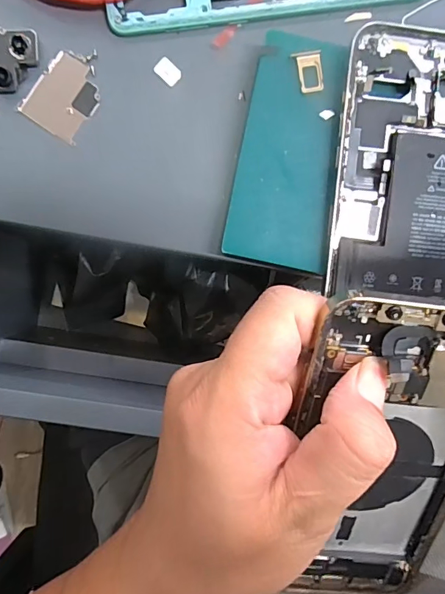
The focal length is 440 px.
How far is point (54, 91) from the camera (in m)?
0.214
